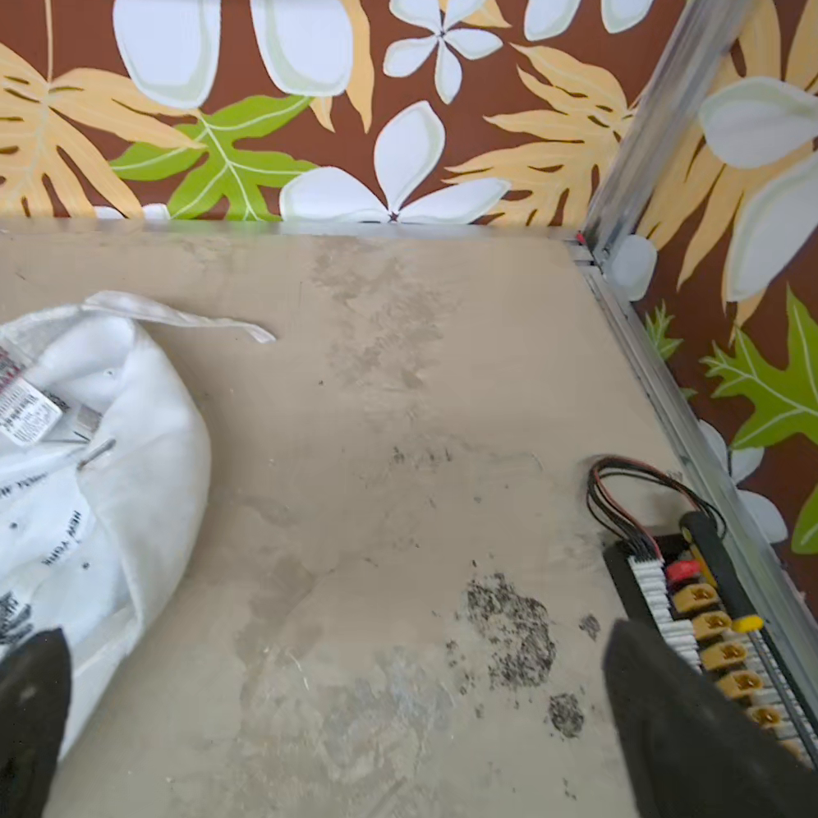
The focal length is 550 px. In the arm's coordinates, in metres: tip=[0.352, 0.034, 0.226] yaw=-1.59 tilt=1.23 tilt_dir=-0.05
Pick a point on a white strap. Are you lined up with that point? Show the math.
White strap: at (121, 304)
Going straight down, the gripper lands at: (296, 817)
Gap right in the picture ≈ -0.133 m
Gap up in the picture ≈ 0.243 m
Picture right, in the arm's axes = (cos(yaw), sin(yaw)) = (cos(-1.59), sin(-1.59)) = (-0.019, -1.000)
Picture up, in the arm's axes = (-sin(yaw), cos(yaw)) = (1.000, -0.019)
Move = gap right * picture right + gap up * picture up = -0.133 * (-0.019, -1.000) + 0.243 * (1.000, -0.019) = (0.246, 0.128) m
Target = tip + move = (0.352, 0.034) + (0.246, 0.128) = (0.598, 0.162) m
Length of the move = sqrt(0.246^2 + 0.128^2) = 0.277 m
Lined up (within 0.02 m)? 0.277 >= 0.02, so no
